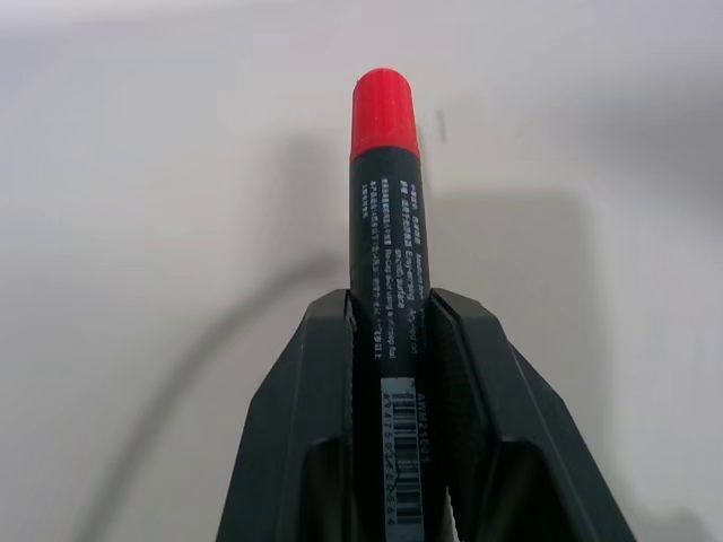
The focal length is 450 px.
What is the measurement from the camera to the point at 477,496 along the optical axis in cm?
6.1

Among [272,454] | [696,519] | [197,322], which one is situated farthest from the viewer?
[197,322]

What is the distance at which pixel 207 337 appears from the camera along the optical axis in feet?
0.394

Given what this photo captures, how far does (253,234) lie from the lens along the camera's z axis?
131 mm

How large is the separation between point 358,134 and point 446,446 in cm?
7.2

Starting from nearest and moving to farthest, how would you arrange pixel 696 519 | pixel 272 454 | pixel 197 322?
pixel 272 454 < pixel 696 519 < pixel 197 322

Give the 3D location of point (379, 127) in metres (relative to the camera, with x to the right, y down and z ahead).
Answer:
(0.004, -0.034, 0.104)

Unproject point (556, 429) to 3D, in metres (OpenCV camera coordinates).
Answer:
(0.027, 0.021, 0.060)

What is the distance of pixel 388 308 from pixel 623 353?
2.61 inches

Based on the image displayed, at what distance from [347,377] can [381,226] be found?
38mm

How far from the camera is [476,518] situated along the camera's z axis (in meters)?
0.062

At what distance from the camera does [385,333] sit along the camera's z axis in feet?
0.268

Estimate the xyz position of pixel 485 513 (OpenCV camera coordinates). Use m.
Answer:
(0.017, 0.033, 0.061)

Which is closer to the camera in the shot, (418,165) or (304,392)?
(304,392)

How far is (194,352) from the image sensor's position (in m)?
0.118

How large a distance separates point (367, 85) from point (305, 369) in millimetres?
81

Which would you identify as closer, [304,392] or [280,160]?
[304,392]

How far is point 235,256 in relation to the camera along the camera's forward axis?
12.9 cm

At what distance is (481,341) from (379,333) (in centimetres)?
2.0

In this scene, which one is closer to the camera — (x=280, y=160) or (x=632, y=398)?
(x=632, y=398)

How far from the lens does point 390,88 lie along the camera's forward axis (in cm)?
11.2

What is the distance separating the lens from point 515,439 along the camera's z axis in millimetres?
58
